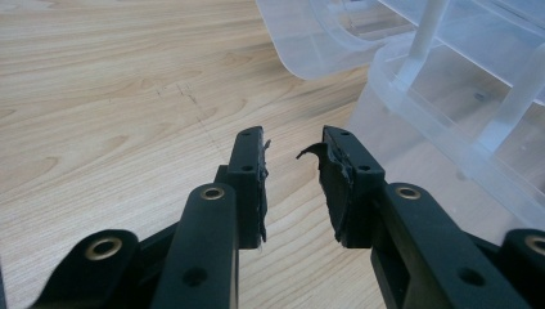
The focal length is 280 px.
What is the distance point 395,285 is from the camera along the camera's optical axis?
0.223ft

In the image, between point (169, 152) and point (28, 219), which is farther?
point (169, 152)

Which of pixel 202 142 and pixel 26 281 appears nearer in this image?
pixel 26 281

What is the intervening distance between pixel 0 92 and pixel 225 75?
0.195 m

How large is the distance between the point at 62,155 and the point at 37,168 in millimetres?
17

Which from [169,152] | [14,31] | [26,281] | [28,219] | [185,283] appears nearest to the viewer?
[185,283]

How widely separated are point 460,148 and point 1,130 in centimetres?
31.8

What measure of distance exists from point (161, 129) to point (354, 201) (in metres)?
0.206

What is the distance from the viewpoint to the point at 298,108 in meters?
0.295

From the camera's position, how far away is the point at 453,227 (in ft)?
0.203

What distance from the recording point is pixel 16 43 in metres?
0.273

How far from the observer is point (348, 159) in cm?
8.7

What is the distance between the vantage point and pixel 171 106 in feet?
0.863

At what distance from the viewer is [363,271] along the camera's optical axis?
7.93 inches

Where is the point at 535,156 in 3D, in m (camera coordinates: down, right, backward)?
(0.002, 0.308, -0.325)

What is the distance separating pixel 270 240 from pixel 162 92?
0.177 m

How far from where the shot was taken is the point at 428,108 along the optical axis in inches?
6.39

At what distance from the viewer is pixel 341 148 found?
0.094 meters

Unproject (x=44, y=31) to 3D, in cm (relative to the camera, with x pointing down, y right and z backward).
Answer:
(-12.9, -24.0, -29.1)

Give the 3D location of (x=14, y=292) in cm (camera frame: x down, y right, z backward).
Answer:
(7.7, -14.4, -15.6)

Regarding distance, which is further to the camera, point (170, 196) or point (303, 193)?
point (303, 193)

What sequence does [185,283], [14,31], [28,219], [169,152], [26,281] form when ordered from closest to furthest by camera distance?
1. [185,283]
2. [26,281]
3. [28,219]
4. [169,152]
5. [14,31]
